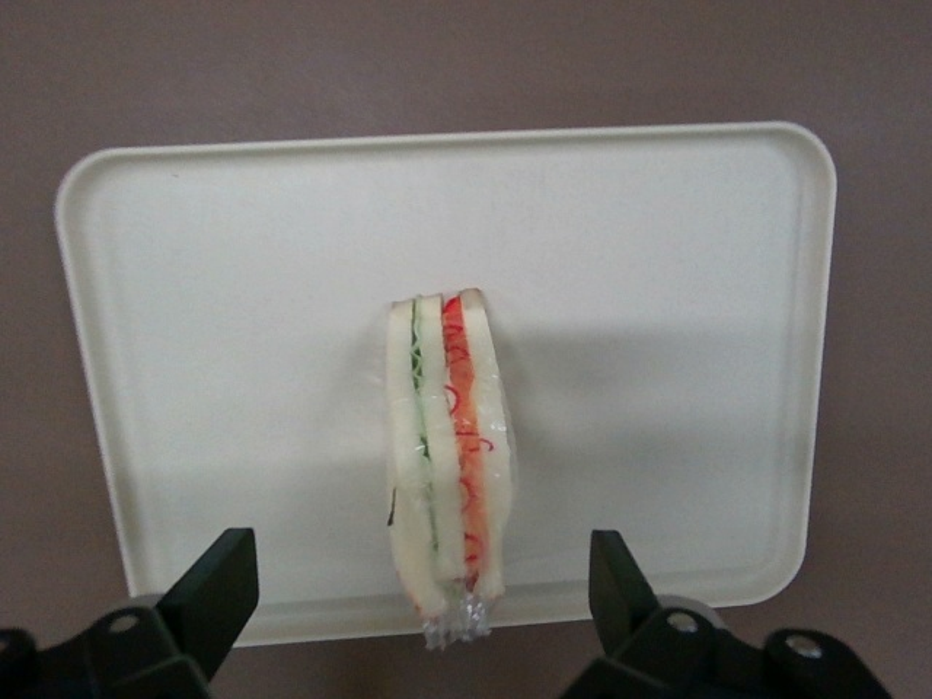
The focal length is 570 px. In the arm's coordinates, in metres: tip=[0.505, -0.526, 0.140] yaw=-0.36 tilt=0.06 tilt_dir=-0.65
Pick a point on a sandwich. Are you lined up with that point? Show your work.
Sandwich: at (444, 466)
Spot straight below the gripper: (430, 457)
Gap right in the picture ~ 0.006 m
Gap up in the picture ~ -0.004 m
Picture right, in the arm's axes = (cos(yaw), sin(yaw)) = (cos(-0.36), sin(-0.36)) = (0.936, -0.352)
Picture up, in the arm's axes = (-sin(yaw), cos(yaw)) = (0.352, 0.936)
Move = gap right * picture right + gap up * picture up = 0.006 * (0.936, -0.352) + (-0.004) * (0.352, 0.936) = (0.004, -0.006) m
Goal = tip + move = (0.505, -0.526) + (0.004, -0.006) = (0.509, -0.532) m
Distance to move = sqrt(0.004**2 + (-0.006)**2) = 0.007 m
Lined up (within 0.02 m)? 0.007 < 0.02, so yes
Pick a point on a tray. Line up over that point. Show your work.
Tray: at (220, 291)
Spot straight below the gripper: (430, 457)
Gap right in the picture ~ -0.103 m
Gap up in the picture ~ 0.064 m
Picture right, in the arm's axes = (cos(yaw), sin(yaw)) = (cos(-0.36), sin(-0.36)) = (0.936, -0.352)
Picture up, in the arm's axes = (-sin(yaw), cos(yaw)) = (0.352, 0.936)
Move = gap right * picture right + gap up * picture up = -0.103 * (0.936, -0.352) + 0.064 * (0.352, 0.936) = (-0.074, 0.096) m
Goal = tip + move = (0.505, -0.526) + (-0.074, 0.096) = (0.431, -0.430) m
Distance to move = sqrt((-0.074)**2 + 0.096**2) = 0.121 m
Lined up already (within 0.02 m)? 0.121 >= 0.02, so no
